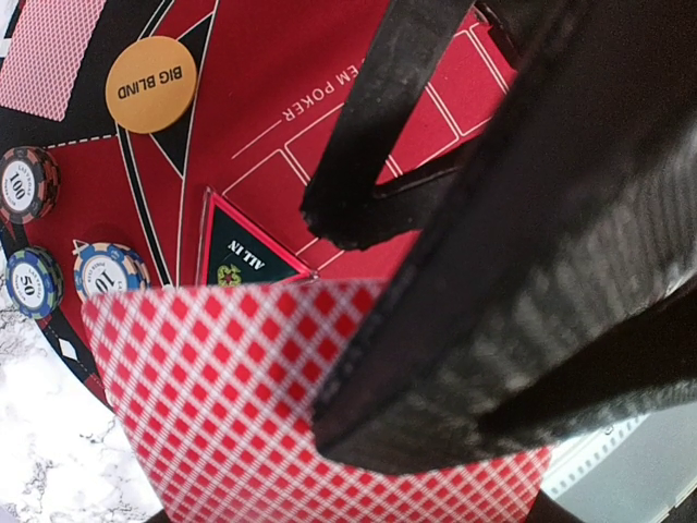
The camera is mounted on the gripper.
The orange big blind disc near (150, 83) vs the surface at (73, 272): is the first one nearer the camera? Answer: yes
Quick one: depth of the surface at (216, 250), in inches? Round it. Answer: approximately 7 inches
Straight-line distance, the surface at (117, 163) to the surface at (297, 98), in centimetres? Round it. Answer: approximately 10 centimetres
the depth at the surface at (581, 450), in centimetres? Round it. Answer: approximately 26 centimetres
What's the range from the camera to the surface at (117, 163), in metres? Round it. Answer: approximately 0.15 metres
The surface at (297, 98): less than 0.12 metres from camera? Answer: no
